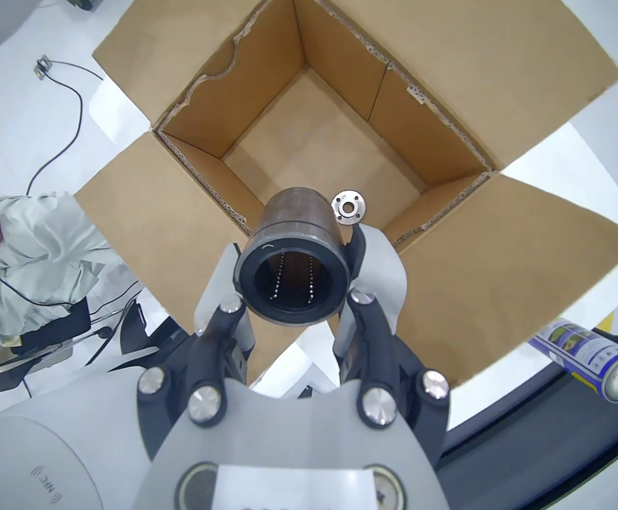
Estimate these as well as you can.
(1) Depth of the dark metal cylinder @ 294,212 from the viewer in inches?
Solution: 4.3
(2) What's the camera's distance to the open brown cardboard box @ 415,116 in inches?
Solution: 9.8
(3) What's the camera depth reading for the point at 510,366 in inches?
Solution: 14.9
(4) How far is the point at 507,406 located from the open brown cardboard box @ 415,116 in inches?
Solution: 21.5
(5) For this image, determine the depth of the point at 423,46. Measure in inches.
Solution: 7.6
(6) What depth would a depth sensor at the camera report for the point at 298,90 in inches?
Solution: 14.9
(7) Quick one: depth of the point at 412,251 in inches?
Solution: 9.2
